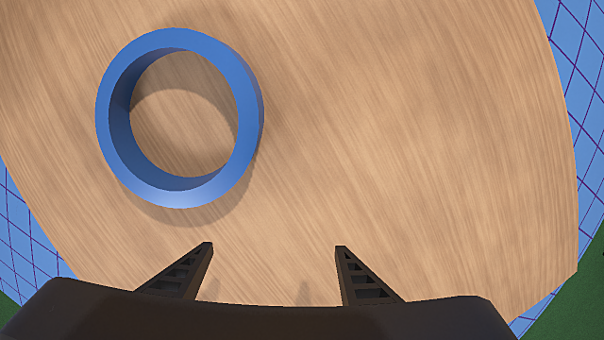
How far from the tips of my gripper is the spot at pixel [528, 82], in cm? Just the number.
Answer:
19.6
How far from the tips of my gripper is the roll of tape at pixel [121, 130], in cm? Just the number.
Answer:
11.4
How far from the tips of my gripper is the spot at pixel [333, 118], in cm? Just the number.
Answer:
8.2
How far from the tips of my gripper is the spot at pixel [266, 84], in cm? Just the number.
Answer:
8.9
